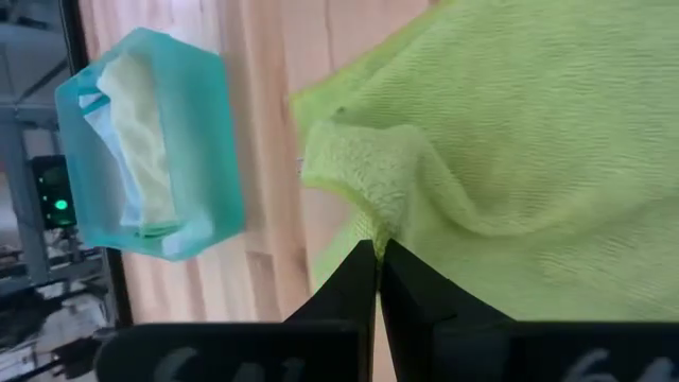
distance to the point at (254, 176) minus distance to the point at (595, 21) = 0.158 metres
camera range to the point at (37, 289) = 2.708 metres
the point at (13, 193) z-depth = 2.288 metres
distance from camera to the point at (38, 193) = 2.316 metres
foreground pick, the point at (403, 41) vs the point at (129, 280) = the point at (403, 41)
